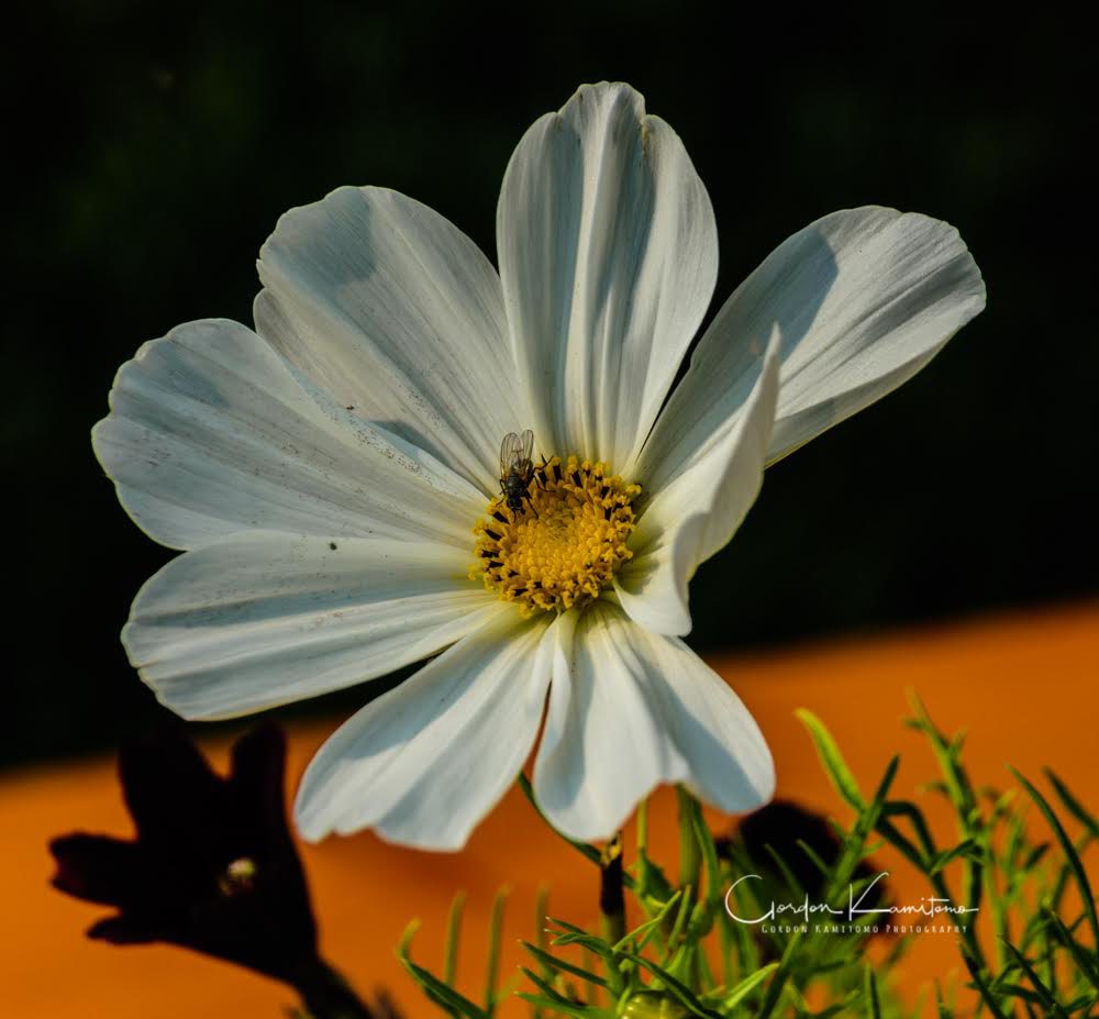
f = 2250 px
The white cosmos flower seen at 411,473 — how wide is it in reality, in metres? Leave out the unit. 0.073
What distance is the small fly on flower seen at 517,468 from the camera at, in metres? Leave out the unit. 0.199
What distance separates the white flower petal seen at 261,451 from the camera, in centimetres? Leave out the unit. 18.4
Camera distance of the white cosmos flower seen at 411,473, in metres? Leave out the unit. 0.191
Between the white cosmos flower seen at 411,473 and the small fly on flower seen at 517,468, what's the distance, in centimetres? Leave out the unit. 1.2
